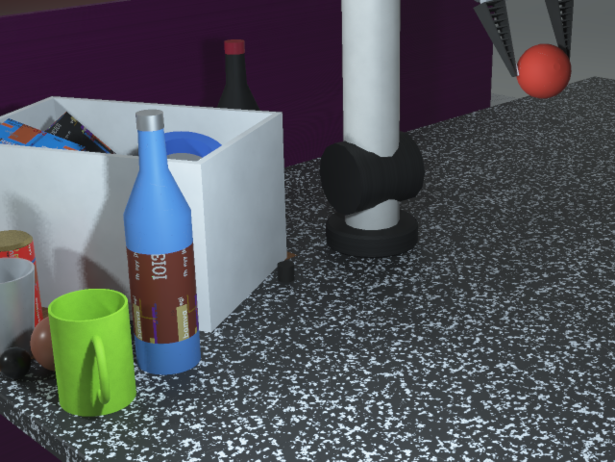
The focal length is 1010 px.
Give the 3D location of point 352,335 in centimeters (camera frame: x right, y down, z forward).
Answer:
(5.5, 12.9, 124.8)

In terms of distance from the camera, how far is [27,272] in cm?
121.0

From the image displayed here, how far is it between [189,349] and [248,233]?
0.748ft

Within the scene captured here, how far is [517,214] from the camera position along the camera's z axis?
1645mm

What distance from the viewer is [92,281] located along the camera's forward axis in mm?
1302

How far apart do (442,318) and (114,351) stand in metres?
0.437

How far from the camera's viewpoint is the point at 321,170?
1511mm

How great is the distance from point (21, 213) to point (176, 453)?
45.2cm

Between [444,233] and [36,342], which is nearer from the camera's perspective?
[36,342]

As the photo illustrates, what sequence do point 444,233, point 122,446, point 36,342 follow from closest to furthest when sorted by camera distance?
point 122,446 → point 36,342 → point 444,233

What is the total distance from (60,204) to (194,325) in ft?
0.844

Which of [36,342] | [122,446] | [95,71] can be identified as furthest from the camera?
[95,71]

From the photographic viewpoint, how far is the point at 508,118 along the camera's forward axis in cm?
221.8

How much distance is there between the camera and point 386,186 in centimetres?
145.9

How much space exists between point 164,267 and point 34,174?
27.0 centimetres

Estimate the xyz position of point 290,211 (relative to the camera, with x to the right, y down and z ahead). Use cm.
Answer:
(-2.8, -3.3, 168.3)

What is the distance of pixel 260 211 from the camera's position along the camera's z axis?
1377 millimetres

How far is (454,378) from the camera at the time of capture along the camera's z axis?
1.141 m

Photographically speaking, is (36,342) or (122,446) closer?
(122,446)

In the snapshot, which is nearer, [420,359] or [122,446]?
[122,446]

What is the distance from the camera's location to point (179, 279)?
113.1 centimetres

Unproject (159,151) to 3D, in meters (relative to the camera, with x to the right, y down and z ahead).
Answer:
(-0.161, -0.087, 1.098)

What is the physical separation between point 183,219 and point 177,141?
0.289 metres
